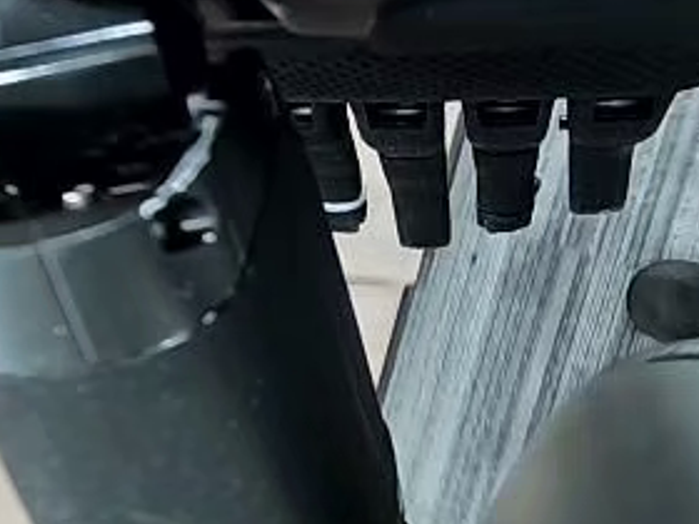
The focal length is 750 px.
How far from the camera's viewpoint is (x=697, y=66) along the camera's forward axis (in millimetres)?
60

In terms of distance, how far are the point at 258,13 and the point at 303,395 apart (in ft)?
0.090

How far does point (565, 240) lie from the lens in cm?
60.1

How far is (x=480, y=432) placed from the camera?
2.041ft

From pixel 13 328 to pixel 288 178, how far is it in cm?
2.0

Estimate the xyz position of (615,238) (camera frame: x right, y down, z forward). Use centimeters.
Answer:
(21.1, -1.9, 58.2)

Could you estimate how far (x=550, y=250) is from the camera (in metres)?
0.607

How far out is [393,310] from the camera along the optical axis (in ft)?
2.056

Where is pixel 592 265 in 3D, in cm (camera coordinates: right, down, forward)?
(19.5, 0.3, 58.9)

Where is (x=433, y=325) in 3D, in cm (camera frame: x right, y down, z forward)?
(7.3, 5.6, 65.3)

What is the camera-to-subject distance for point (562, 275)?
60.0 centimetres

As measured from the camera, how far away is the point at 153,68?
49 mm

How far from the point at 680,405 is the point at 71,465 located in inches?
2.41

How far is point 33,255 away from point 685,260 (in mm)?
574

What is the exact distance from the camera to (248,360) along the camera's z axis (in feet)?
0.172

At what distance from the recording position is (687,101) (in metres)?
0.565
